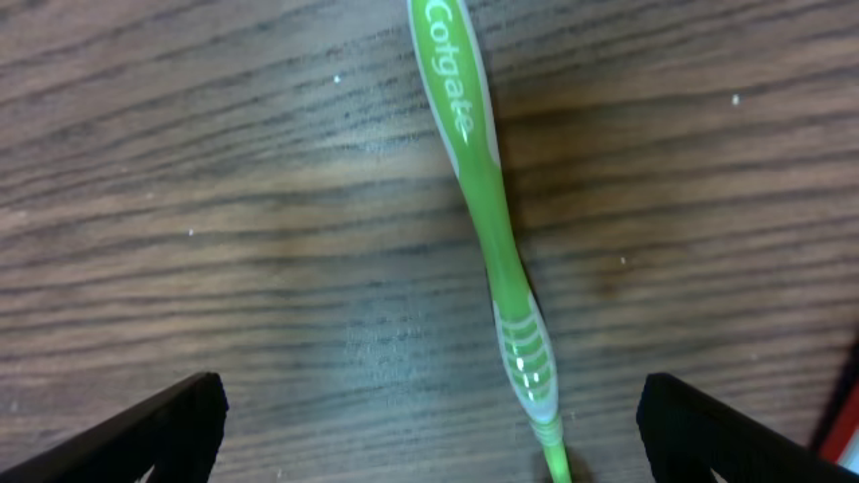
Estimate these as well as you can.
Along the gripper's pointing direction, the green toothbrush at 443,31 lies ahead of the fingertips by 3 cm.
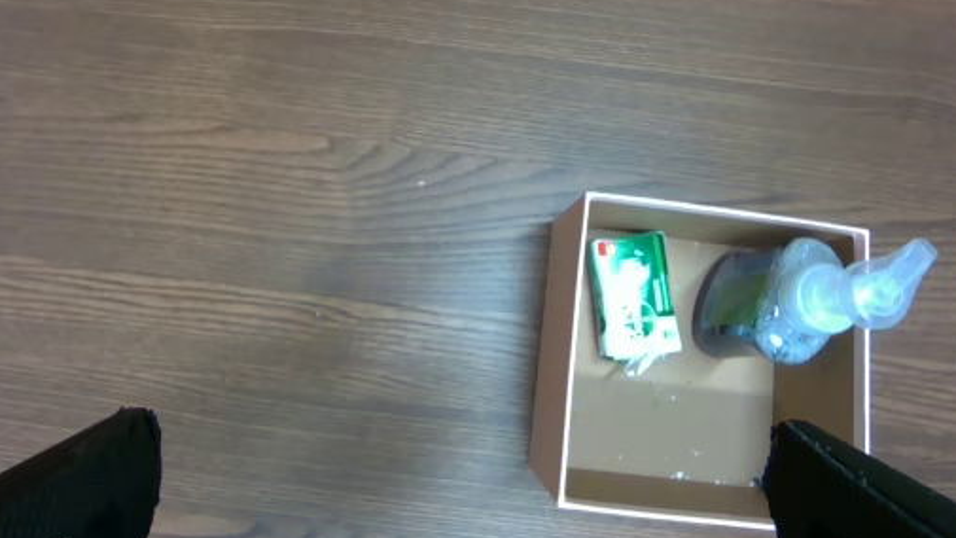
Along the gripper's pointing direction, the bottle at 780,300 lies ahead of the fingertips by 24 cm.
